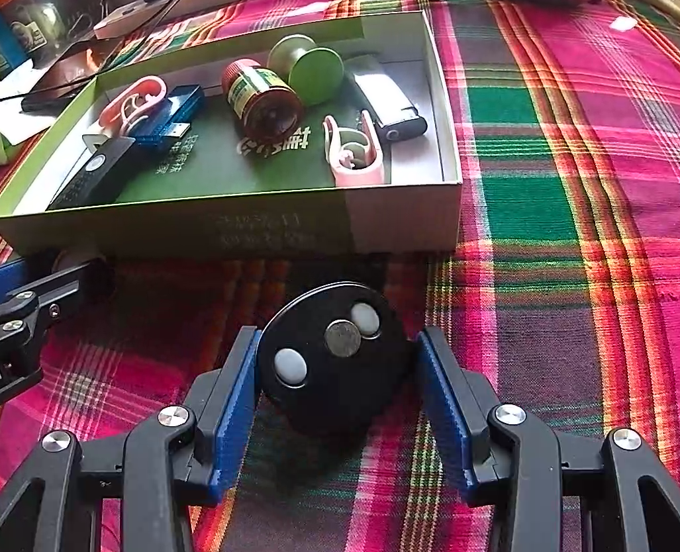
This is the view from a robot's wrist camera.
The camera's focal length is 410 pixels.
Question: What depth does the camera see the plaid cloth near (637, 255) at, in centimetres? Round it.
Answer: 13 centimetres

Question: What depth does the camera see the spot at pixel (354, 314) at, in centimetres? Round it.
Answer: 12 centimetres

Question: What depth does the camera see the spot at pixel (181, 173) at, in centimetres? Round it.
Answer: 20 centimetres

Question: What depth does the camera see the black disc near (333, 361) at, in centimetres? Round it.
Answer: 11 centimetres

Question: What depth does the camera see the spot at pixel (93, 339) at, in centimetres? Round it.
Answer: 15 centimetres

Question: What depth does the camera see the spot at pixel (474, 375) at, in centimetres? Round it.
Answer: 9 centimetres

